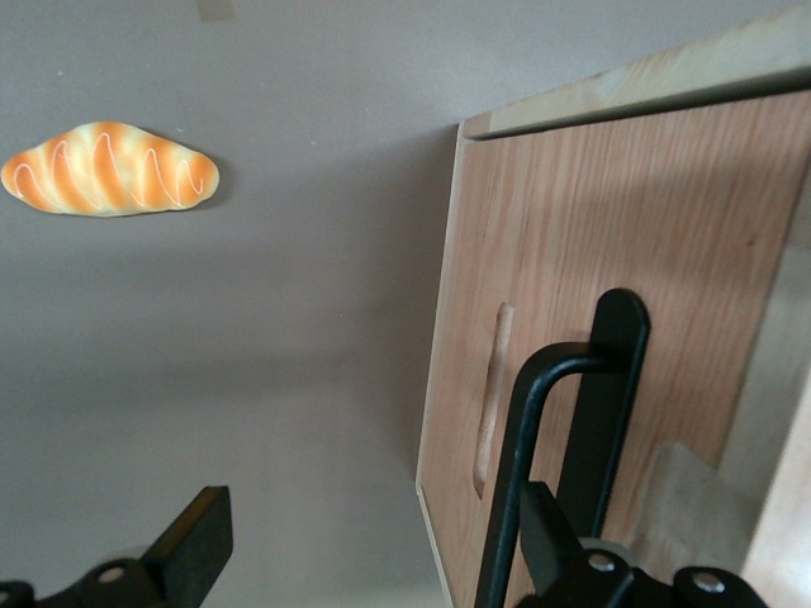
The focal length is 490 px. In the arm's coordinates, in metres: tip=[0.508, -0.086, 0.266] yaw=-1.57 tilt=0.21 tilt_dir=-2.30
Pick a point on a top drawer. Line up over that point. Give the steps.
Top drawer: at (608, 356)
Where the gripper would land: (343, 281)
Offset right in the picture ≈ 0.082 m
Offset up in the picture ≈ 0.033 m (measured parallel to the ground, though from here the point appears below the landing spot)
Picture right, in the arm's axes = (cos(yaw), sin(yaw)) = (cos(-1.57), sin(-1.57)) = (0.001, -1.000)
Picture up, in the arm's axes = (-sin(yaw), cos(yaw)) = (1.000, 0.001)
Move = offset right * picture right + offset up * picture up = 0.082 * (0.001, -1.000) + 0.033 * (1.000, 0.001) = (0.033, -0.082) m
New position = tip + move = (0.508, -0.086) + (0.033, -0.082) = (0.541, -0.168) m
Length of the move = sqrt(0.033^2 + (-0.082)^2) = 0.088 m
Lined up to begin with (within 0.02 m)? 0.088 >= 0.02, so no
